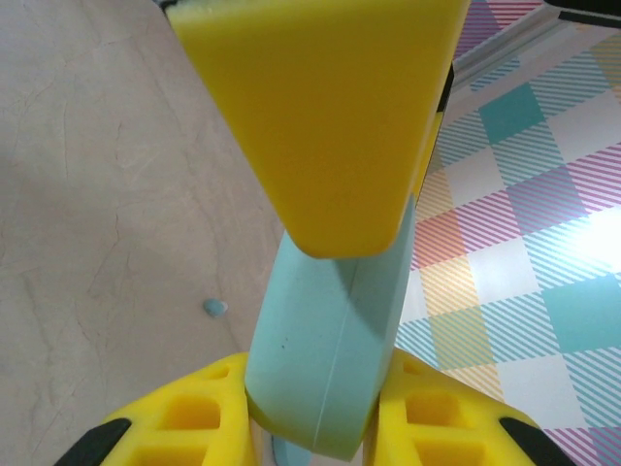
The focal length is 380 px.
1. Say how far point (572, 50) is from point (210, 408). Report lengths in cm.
Just about 78.5 cm.
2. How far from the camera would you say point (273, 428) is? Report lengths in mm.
Somewhere near 60 mm.
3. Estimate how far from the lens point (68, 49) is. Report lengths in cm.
I'd say 40.4 cm.
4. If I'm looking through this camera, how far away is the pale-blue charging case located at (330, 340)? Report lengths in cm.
6.7 cm.
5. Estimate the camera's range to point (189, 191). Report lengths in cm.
It's about 46.0 cm away.
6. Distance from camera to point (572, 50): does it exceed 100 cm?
No
